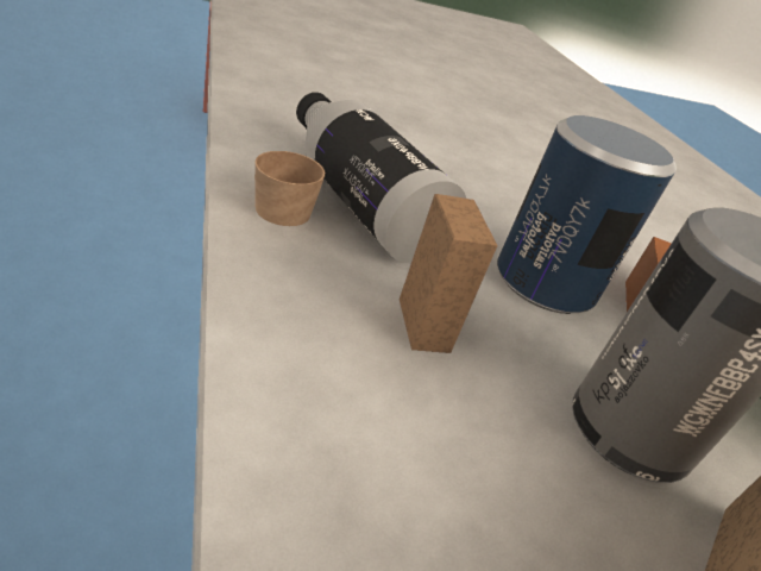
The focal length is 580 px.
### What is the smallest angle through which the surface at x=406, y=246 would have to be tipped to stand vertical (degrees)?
0

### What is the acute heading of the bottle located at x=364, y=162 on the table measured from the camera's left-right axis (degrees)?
59

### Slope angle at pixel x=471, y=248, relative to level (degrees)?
89

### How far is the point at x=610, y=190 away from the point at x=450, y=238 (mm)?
112

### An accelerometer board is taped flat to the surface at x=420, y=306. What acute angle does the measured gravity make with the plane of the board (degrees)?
0

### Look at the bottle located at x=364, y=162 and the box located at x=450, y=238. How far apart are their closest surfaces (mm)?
32

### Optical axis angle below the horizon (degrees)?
35

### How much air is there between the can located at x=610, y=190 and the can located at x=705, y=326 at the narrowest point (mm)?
60

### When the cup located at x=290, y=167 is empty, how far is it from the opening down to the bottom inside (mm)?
32

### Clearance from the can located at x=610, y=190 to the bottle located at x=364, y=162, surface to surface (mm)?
33

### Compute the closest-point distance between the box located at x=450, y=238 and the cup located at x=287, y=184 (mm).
87

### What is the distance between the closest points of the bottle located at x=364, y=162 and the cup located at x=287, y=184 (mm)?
10

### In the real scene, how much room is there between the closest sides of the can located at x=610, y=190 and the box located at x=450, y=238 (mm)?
62

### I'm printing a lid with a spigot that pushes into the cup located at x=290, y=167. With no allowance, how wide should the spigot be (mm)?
44

